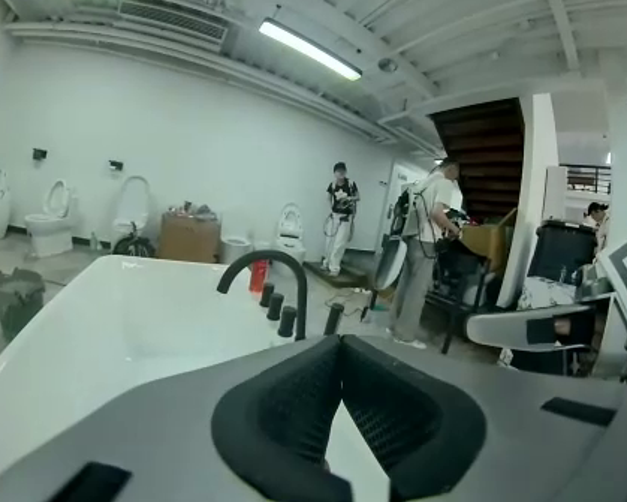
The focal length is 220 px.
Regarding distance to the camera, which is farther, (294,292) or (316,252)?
(316,252)

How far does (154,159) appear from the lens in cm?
318.7

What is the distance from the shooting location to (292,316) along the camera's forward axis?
2.901ft

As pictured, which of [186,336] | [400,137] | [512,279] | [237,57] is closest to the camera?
[186,336]

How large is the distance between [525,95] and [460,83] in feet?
3.45

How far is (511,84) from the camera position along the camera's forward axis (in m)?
1.89

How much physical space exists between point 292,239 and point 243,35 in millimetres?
3684

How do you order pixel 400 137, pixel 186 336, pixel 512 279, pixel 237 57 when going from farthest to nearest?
1. pixel 400 137
2. pixel 237 57
3. pixel 512 279
4. pixel 186 336

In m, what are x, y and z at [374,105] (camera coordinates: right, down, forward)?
(1.260, -3.093, 4.100)

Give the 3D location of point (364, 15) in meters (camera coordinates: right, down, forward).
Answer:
(0.550, -2.913, 1.891)

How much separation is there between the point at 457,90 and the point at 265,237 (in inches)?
169.27

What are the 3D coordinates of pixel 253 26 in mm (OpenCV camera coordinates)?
(-930, -3026, 2213)

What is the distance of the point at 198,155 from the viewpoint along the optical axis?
349.7 centimetres

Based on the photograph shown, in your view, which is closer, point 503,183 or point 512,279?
point 512,279

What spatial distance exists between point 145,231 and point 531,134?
19.807 feet

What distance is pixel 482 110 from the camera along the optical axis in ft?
8.87

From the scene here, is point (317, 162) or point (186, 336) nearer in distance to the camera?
point (186, 336)

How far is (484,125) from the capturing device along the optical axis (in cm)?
296.9

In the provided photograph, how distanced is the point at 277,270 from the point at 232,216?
128.1cm

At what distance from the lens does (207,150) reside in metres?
3.54

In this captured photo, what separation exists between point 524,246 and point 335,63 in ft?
12.00

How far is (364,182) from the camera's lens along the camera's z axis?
528.4 centimetres

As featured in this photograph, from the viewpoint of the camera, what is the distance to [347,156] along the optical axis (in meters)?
4.89
